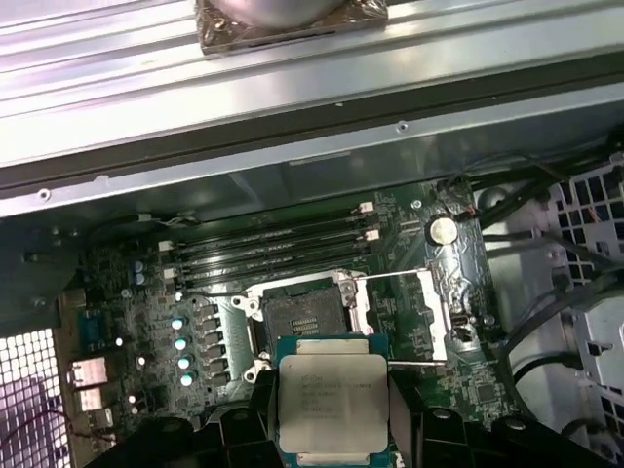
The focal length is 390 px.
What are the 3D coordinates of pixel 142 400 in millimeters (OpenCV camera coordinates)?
(-121, 118, 279)

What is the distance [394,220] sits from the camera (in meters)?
0.292

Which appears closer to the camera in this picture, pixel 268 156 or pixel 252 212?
pixel 268 156

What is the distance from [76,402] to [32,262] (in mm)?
109

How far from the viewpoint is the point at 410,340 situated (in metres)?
0.286

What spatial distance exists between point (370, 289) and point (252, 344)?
96 mm

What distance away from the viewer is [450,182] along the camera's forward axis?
291 mm

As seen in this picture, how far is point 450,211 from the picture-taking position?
29.2 cm

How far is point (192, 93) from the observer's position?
0.328m

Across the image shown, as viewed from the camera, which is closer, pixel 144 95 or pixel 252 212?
pixel 252 212

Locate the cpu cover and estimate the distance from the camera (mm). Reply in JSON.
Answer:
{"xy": [440, 301], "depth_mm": 287}

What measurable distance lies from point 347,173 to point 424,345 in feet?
0.475

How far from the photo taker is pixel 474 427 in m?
0.111

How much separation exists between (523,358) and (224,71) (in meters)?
0.335

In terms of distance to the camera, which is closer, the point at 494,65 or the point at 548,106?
the point at 548,106

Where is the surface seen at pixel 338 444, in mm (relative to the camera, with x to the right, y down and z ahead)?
(11, 81, 151)

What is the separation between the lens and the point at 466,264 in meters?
0.289

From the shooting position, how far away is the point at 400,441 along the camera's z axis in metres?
0.129
